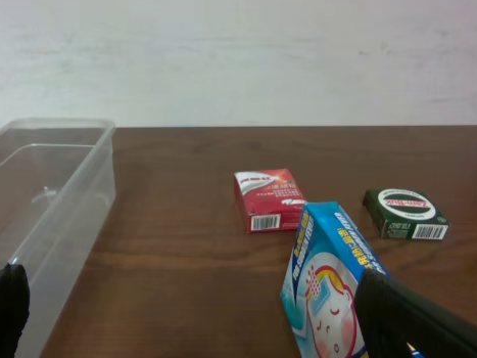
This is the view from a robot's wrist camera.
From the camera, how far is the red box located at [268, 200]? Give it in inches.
In camera coordinates, the red box located at [268, 200] has a depth of 14.0 inches.

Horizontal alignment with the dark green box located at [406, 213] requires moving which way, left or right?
Relative to the gripper, the dark green box located at [406, 213] is on the right.

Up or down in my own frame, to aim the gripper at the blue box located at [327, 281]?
For pointing at the blue box located at [327, 281], the required vertical shift in the gripper frame is down.

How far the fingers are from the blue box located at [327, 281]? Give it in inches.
The blue box located at [327, 281] is located 5.6 inches from the end effector's fingertips.

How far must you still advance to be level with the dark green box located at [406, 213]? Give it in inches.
The forward distance from the fingertips along the approach axis to the dark green box located at [406, 213] is 8.9 inches.

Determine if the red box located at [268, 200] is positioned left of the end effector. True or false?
False.

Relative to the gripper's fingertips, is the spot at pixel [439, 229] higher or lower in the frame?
The spot at pixel [439, 229] is higher in the frame.

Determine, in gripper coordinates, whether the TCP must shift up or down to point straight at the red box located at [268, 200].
For pointing at the red box located at [268, 200], the required vertical shift in the tool frame is down.

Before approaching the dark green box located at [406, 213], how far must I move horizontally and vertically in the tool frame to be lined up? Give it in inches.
The alignment correction needed for the dark green box located at [406, 213] in the tool frame is 8.8 inches right and 4.3 inches down.

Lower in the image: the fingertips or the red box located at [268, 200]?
In the image, the fingertips appear lower than the red box located at [268, 200].

